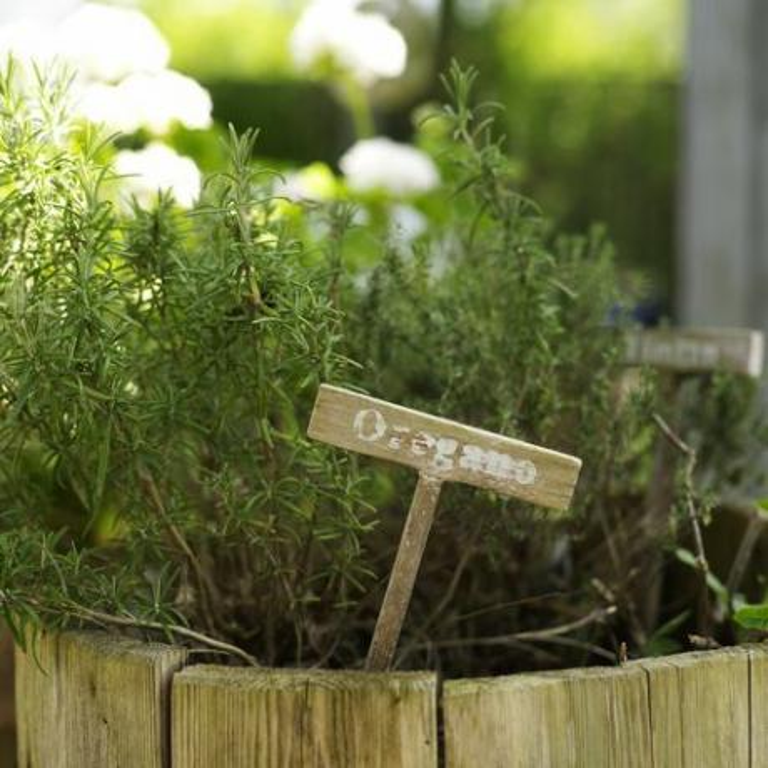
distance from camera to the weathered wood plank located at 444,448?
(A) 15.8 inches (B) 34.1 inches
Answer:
B
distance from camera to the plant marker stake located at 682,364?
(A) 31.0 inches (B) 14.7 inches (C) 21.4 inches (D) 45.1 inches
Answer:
D
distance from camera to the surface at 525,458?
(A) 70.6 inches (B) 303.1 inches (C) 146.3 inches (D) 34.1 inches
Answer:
D
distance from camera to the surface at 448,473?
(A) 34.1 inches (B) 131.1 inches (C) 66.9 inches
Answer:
A
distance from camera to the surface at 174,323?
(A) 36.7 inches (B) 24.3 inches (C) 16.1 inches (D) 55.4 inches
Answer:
A
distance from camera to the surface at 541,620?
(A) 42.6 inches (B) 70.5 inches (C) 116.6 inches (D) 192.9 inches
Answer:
A
